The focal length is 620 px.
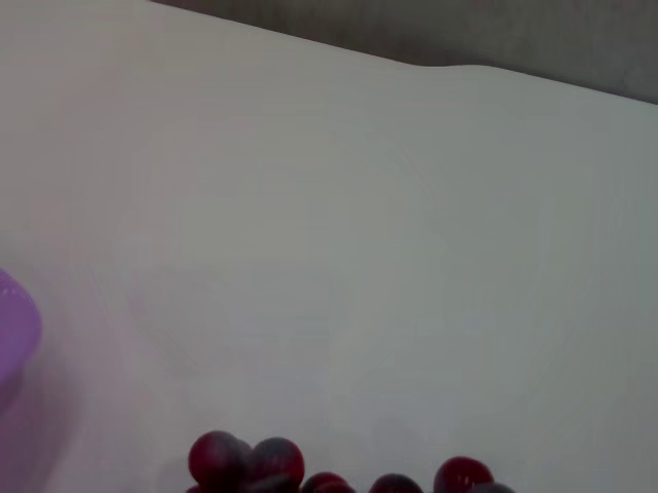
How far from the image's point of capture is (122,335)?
28.9cm

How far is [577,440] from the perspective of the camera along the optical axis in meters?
0.264

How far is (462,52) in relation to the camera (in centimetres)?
49.1

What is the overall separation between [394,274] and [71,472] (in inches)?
6.81

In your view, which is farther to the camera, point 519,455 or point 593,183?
point 593,183

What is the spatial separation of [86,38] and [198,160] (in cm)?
18.6

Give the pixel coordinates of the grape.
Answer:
(248,458)

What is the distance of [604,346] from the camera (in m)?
0.301

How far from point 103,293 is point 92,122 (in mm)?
153

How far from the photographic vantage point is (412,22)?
48.9 cm

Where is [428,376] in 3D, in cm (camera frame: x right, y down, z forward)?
(4.2, 5.8, 28.2)

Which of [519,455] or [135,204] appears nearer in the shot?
[519,455]

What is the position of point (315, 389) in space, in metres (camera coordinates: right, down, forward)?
(-0.009, 0.062, 0.273)

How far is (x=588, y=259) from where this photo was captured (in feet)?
1.127

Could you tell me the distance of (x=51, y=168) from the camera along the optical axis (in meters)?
0.373

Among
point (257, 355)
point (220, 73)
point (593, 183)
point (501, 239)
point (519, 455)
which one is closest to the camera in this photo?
point (519, 455)

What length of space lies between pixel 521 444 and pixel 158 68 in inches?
14.21

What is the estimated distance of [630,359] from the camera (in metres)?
0.296
